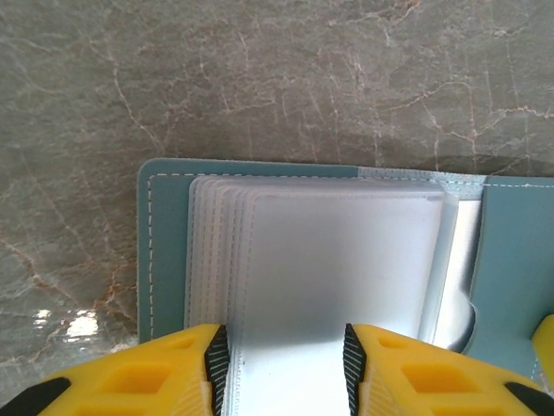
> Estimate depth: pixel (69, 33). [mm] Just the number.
79
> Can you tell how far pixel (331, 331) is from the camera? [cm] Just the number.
10.2
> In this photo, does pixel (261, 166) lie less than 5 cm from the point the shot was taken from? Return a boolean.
false
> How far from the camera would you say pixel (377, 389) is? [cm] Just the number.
6.7
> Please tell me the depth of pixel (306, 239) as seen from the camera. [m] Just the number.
0.093
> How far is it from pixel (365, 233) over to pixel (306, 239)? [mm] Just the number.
17
